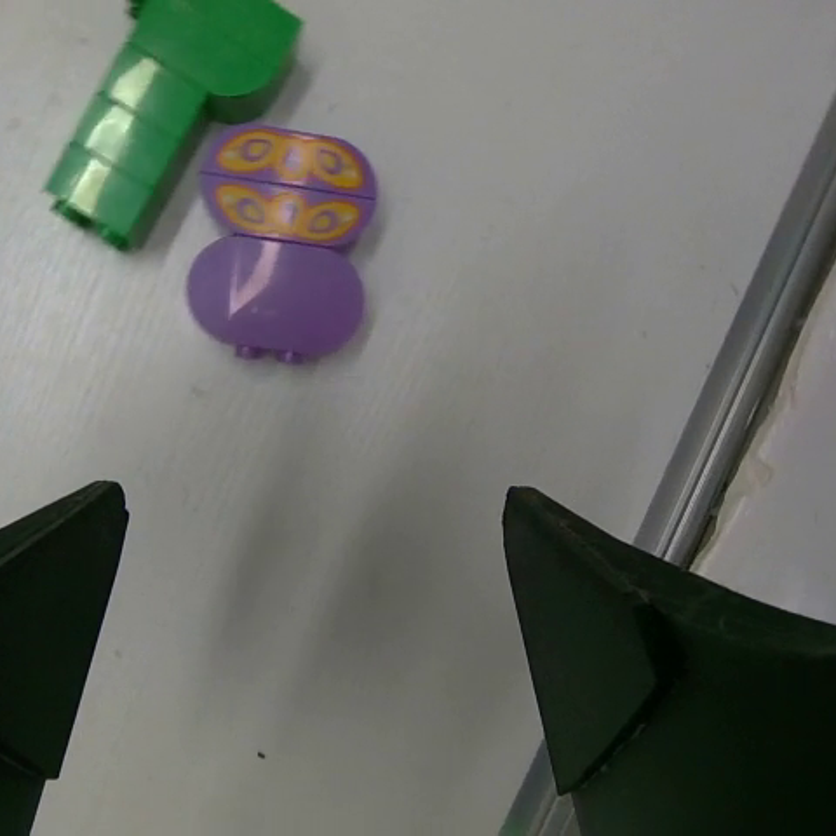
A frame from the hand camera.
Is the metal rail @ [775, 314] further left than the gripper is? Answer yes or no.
No
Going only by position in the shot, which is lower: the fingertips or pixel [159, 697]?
Pixel [159, 697]
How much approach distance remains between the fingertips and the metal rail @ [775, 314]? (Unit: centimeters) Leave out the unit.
15.1
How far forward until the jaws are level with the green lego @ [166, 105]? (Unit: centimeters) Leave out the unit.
15.0
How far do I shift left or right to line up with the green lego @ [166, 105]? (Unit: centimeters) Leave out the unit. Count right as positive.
-5.4
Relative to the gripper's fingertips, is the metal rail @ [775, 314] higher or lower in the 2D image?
Higher
